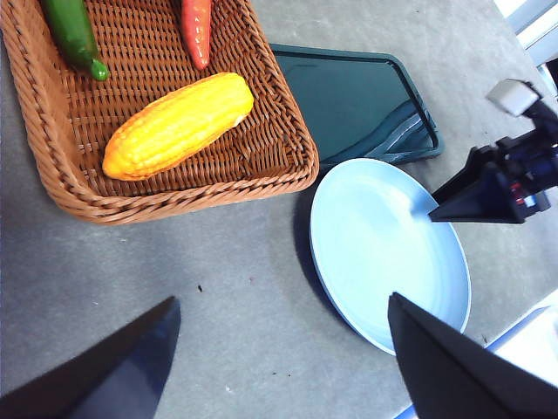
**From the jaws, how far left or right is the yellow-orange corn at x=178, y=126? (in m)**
It comes to 0.077 m to the left.

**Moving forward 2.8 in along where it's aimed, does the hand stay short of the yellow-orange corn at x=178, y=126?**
Yep

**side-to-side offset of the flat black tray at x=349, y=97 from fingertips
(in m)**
It comes to 0.077 m to the right.

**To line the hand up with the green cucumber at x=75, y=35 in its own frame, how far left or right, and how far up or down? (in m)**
You'd move 0.153 m to the left and 0.089 m up.

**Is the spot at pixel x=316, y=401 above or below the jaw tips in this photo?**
The spot at pixel x=316, y=401 appears below the jaw tips in the photo.

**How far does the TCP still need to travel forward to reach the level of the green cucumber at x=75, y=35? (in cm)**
Around 20.8 cm forward.

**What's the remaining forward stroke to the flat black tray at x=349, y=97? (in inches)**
Roughly 15.7 in ahead of the tips.

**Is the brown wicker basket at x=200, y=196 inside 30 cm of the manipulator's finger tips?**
Yep

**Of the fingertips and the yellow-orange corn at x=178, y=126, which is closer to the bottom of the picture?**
The fingertips are nearer the bottom of the picture than the yellow-orange corn at x=178, y=126.

